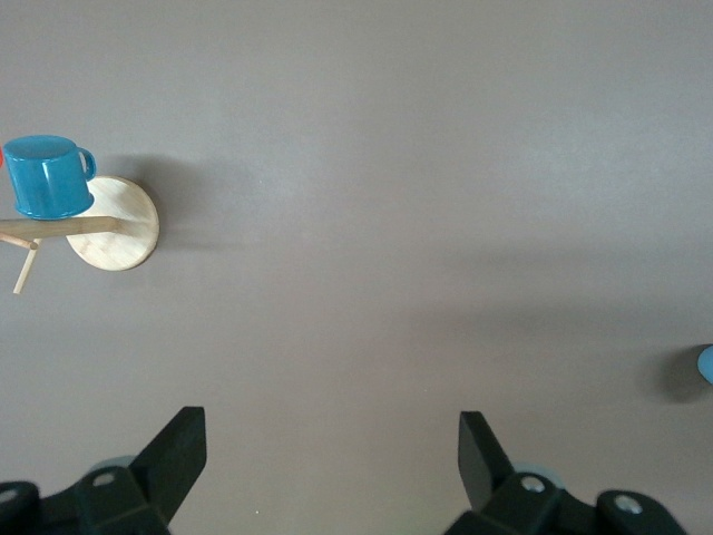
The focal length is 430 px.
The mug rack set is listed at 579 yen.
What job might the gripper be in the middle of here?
Possibly handling mugs on a rack
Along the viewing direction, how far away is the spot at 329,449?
64.7 cm
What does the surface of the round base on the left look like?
It is pale with a light wood grain.
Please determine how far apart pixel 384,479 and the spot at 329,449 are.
9.7 cm
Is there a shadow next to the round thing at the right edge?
Yes, a dark shadow falls just to its left.
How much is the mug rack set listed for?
The mug rack set is listed at 579 yen.
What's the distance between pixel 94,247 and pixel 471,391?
57.5 cm
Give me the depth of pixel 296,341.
62.4 cm
